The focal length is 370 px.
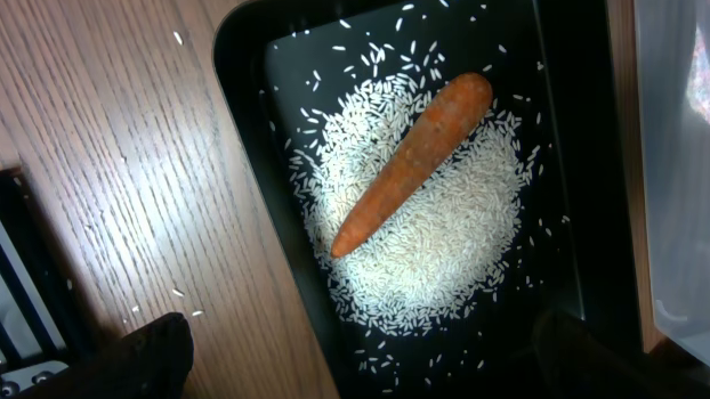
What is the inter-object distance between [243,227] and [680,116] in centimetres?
27.7

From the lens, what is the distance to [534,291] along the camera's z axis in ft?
0.83

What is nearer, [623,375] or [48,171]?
[623,375]

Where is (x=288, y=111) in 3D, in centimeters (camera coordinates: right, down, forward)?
(-3.8, -5.0, 21.0)

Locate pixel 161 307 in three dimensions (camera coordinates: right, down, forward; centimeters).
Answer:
(-12.3, 6.9, 23.6)

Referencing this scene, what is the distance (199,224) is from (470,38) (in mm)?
193

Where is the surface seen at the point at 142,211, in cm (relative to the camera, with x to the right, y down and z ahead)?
(-12.6, 0.7, 21.9)

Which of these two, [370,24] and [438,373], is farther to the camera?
[438,373]

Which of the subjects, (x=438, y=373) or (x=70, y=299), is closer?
(x=70, y=299)

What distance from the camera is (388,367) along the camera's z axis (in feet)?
0.85

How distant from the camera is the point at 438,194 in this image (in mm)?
229

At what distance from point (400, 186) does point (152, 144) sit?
0.465 feet

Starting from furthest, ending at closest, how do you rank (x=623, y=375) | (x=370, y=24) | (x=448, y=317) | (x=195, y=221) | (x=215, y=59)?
(x=448, y=317) > (x=195, y=221) > (x=370, y=24) > (x=215, y=59) > (x=623, y=375)

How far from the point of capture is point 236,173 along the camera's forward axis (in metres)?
0.22

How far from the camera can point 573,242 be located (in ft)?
0.81

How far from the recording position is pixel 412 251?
0.24 m

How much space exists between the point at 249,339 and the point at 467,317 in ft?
0.49

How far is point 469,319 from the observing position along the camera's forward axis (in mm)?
254

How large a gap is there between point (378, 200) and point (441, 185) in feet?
0.15

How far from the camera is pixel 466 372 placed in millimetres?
265

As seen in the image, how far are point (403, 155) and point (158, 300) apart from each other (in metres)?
0.18

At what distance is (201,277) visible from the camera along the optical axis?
0.766ft

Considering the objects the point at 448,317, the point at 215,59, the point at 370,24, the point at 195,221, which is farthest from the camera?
the point at 448,317
